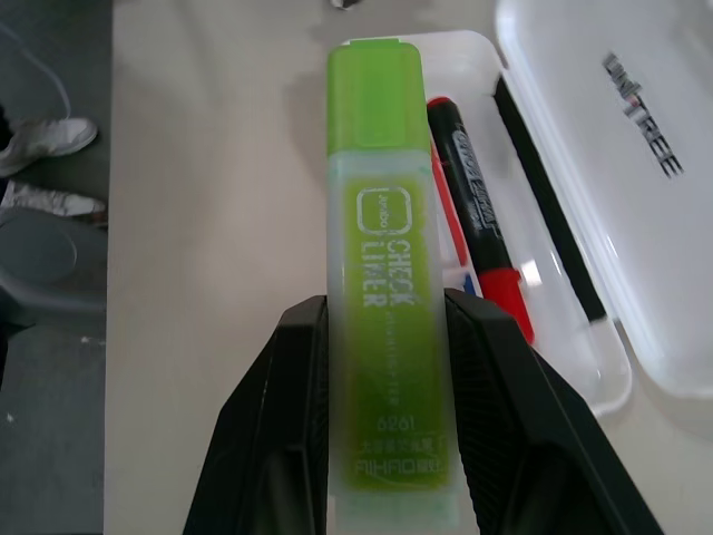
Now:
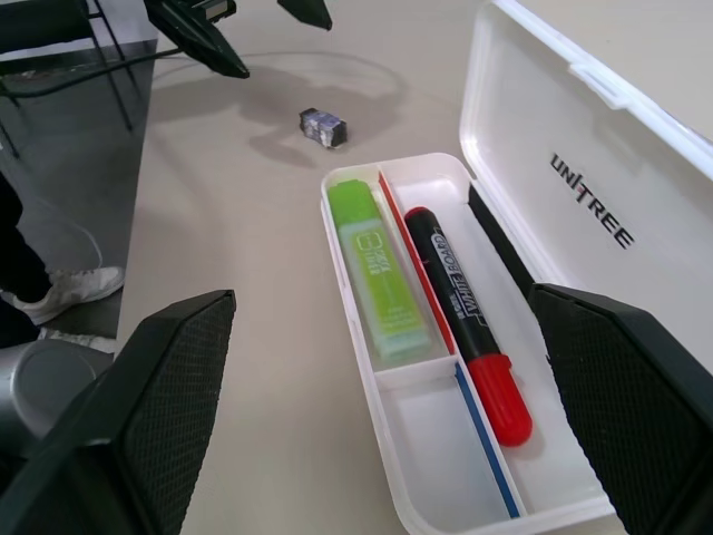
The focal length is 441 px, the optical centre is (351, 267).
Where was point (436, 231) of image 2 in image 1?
[458, 127]
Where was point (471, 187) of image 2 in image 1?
[501, 78]
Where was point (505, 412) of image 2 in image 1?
hidden
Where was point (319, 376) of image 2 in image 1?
[325, 273]
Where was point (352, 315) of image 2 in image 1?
hidden
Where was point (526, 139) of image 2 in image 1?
[580, 30]
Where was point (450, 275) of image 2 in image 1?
[470, 181]
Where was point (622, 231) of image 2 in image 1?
[671, 157]
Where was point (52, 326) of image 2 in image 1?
[20, 178]
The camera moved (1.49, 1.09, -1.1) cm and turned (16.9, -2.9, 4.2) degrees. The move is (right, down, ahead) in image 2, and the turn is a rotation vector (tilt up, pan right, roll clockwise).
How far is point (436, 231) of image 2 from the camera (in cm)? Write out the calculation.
Same point in image 1: (458, 127)
Lens distortion: small
Corrected for the turn = (458, 127) rotated by (-16.9, 2.9, -4.2) degrees = (471, 253)
Shift in x = 471 − 436 = 35 px
Pixels from centre = 471 − 351 = 120 px
Depth = (focal length × move right − pixels from centre × move ahead) / shift = (441 × 1.49 − 120 × (-1.1)) / 35 = (657.09 − (-132)) / 35 = 789.09 / 35 = 22.5 cm
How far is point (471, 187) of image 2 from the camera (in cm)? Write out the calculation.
Same point in image 1: (501, 78)
Lens distortion: small
Corrected for the turn = (501, 78) rotated by (-16.9, 2.9, -4.2) degrees = (505, 206)
Shift in x = 505 − 471 = 34 px
Pixels from centre = 505 − 351 = 154 px
Depth = (focal length × move right − pixels from centre × move ahead) / shift = (441 × 1.49 − 154 × (-1.1)) / 34 = (657.09 − (-169.4)) / 34 = 826.49 / 34 = 24.3 cm
